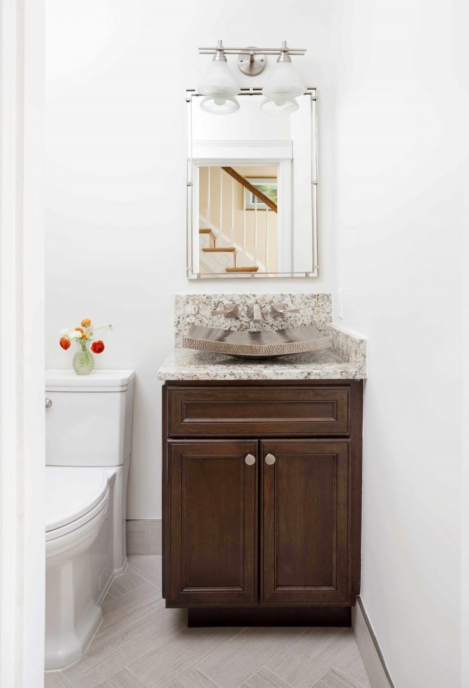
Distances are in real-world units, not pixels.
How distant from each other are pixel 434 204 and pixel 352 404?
785mm

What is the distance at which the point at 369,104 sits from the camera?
1479 mm

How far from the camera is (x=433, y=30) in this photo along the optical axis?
0.96m

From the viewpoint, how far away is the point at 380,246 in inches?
53.6

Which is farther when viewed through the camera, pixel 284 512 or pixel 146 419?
pixel 146 419

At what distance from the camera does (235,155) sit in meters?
2.08

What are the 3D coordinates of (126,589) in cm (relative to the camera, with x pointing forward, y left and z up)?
(190, 41, -94)

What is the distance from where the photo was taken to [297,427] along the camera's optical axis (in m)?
1.60

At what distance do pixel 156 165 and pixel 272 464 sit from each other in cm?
133

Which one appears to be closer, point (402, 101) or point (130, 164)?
point (402, 101)

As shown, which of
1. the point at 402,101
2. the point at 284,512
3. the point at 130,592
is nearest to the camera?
the point at 402,101

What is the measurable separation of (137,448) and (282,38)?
1852mm

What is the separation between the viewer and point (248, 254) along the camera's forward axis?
210 centimetres

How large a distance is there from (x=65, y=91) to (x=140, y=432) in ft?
4.84

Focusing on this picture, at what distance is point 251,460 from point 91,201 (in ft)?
4.23

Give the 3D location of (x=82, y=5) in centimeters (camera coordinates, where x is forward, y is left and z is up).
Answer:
(207, 63, 141)

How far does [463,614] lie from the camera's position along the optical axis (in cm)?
85

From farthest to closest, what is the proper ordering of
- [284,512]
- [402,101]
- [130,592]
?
1. [130,592]
2. [284,512]
3. [402,101]

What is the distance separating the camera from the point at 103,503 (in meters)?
1.69

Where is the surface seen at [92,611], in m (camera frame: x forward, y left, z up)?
(1.69, 0.48, -0.91)

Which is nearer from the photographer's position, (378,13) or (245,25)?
(378,13)

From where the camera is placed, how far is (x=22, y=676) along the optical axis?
1.68 ft
